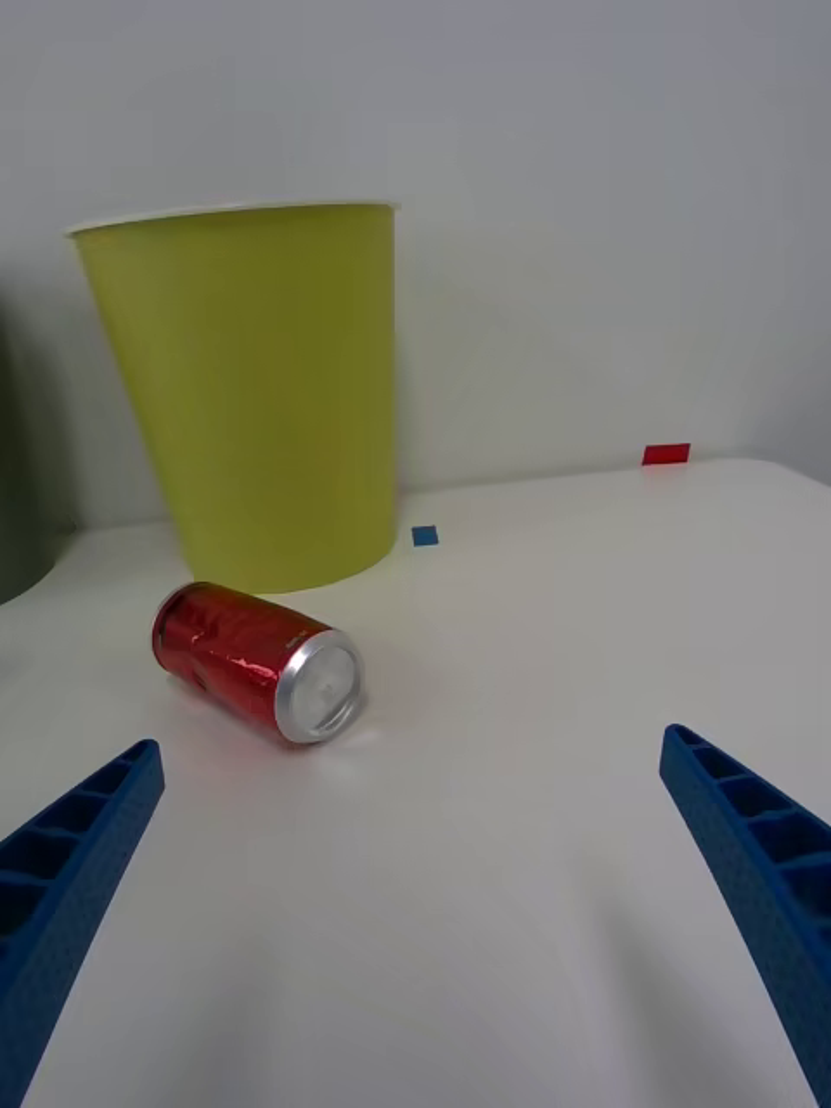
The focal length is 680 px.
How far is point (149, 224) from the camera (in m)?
0.34
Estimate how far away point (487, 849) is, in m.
0.25
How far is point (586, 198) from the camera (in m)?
0.53
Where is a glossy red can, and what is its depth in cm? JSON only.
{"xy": [260, 662], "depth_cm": 29.2}
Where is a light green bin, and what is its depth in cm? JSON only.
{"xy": [258, 390], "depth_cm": 38.9}
